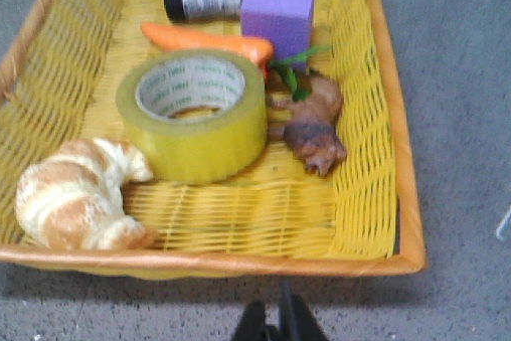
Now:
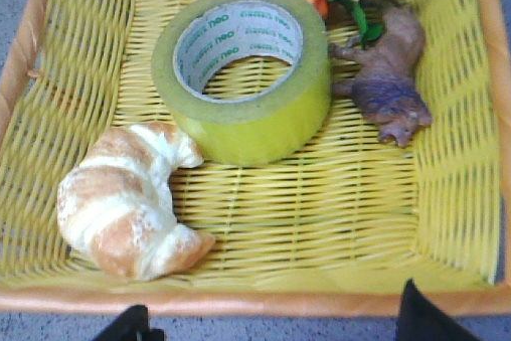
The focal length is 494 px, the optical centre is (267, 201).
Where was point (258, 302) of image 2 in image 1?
[193, 257]
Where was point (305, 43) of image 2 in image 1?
[246, 86]
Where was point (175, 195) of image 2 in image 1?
[125, 203]
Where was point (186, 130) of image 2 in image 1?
[141, 148]
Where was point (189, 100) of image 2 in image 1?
[147, 119]
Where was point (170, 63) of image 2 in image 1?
[133, 94]
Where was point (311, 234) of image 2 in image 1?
[244, 238]
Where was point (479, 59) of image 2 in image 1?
[381, 107]
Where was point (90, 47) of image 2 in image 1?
[61, 87]
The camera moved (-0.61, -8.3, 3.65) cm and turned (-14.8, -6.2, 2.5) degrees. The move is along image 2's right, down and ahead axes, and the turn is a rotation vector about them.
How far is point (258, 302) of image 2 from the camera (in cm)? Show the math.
Same point in image 1: (193, 257)
Lens distortion: small
With the camera's turn undone = (193, 257) rotated by (14.8, 6.2, -2.5) degrees = (247, 131)
Parallax in y = 131 - 302 = -171 px
Pixels from centre = 131 - 201 = -70 px
Depth = (focal length * move down - pixels from centre * move ahead) / parallax = (494 * (-8.3) - (-70) * 3.65) / (-171) = (-4100.2 - (-255.5)) / (-171) = -3844.7 / (-171) = 22.5 cm
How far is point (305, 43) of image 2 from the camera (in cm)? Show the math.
Same point in image 1: (246, 86)
Lens distortion: small
With the camera's turn undone = (246, 86) rotated by (14.8, 6.2, -2.5) degrees = (292, -61)
Parallax in y = -61 - 43 = -104 px
Pixels from centre = -61 - 201 = -262 px
Depth = (focal length * move down - pixels from centre * move ahead) / parallax = (494 * (-8.3) - (-262) * 3.65) / (-104) = (-4100.2 - (-956.3)) / (-104) = -3143.9 / (-104) = 30.2 cm
